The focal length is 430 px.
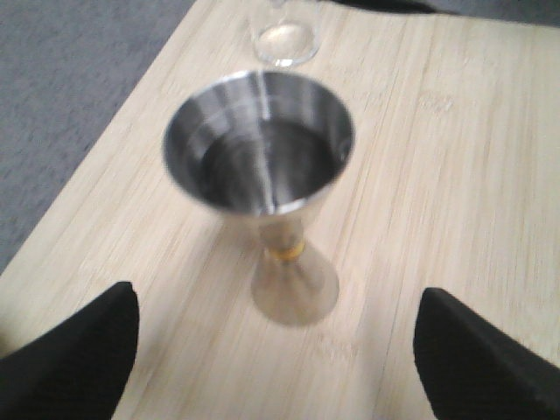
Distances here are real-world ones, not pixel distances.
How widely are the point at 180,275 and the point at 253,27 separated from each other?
0.188 meters

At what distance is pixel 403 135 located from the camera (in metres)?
0.244

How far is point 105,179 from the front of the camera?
24.6cm

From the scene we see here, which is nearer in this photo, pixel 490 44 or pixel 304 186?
pixel 304 186

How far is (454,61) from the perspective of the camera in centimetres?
27.2

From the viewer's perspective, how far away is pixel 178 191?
0.238m

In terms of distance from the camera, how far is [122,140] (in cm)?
26.1

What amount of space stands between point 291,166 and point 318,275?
0.104m

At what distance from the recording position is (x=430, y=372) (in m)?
0.100

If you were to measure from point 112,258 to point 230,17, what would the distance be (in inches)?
7.71

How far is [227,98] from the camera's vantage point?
0.374 ft

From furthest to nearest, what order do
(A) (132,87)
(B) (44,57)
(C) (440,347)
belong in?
(B) (44,57) > (A) (132,87) > (C) (440,347)

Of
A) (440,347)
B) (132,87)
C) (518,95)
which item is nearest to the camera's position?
(440,347)

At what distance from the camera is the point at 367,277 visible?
201 mm

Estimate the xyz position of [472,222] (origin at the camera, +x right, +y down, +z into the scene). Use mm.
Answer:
(93, 15, 211)

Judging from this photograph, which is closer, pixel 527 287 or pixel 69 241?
pixel 527 287

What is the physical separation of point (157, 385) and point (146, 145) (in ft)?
0.441

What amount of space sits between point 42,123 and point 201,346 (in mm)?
204

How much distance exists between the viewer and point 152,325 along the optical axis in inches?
7.81

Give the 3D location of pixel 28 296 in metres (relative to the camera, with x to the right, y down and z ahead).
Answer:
(-0.122, 0.050, 0.211)

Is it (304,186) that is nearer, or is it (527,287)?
(304,186)

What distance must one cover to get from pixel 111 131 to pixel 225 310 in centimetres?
13.7

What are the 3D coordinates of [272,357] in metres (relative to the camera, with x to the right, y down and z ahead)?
(-0.003, 0.071, 0.186)
